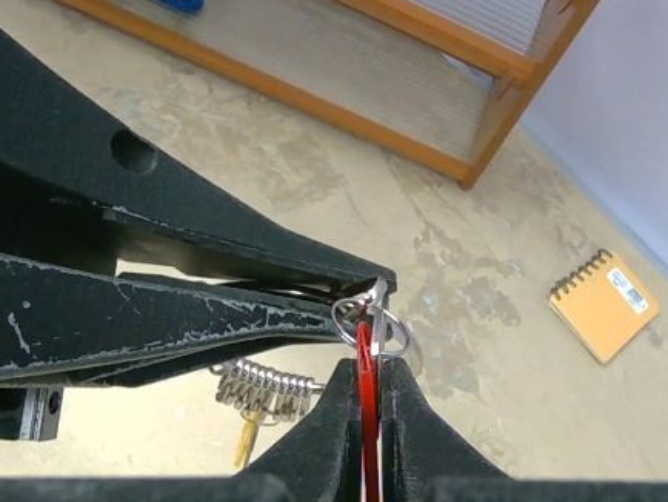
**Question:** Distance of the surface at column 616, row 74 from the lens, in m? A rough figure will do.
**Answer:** 0.61

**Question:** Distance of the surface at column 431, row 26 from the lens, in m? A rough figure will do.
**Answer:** 0.49

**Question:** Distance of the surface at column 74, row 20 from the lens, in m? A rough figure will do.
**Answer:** 0.62

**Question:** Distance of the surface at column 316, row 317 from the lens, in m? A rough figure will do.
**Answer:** 0.14

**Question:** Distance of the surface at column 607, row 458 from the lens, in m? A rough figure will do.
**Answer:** 0.50

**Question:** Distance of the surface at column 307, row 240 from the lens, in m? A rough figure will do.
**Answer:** 0.15

